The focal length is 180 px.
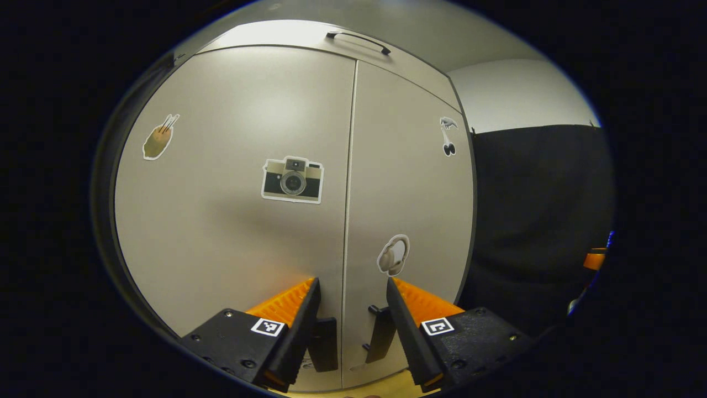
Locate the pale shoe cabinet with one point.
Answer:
(182,72)

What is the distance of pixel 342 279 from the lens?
14.7 centimetres

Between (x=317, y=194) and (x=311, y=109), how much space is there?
0.092 metres

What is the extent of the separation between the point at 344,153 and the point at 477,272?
1087mm

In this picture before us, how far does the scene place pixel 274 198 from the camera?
125 mm

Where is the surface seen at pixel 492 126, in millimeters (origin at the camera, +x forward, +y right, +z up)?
(1241, 1444, 879)

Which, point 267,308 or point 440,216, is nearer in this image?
point 267,308

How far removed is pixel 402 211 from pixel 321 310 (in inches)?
5.57

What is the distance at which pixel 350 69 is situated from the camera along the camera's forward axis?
0.546 feet

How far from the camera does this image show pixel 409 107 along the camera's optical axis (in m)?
0.206

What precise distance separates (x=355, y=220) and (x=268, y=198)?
0.077 metres

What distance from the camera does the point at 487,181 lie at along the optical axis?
89.0 centimetres

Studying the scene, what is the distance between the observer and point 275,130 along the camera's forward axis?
0.126m

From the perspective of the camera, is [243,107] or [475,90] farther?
[475,90]

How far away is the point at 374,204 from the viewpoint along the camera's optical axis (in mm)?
167

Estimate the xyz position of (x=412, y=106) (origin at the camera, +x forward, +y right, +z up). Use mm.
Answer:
(209, 84, 155)

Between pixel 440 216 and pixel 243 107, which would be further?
pixel 440 216

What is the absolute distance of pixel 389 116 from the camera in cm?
18.5
